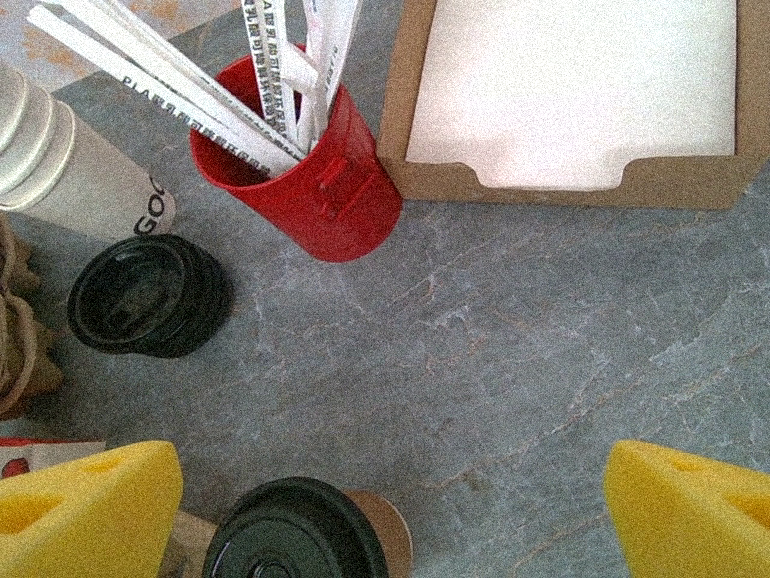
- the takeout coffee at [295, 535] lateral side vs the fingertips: left
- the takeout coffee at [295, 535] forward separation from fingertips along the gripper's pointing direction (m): 0.06
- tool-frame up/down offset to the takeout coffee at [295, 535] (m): down: 0.10
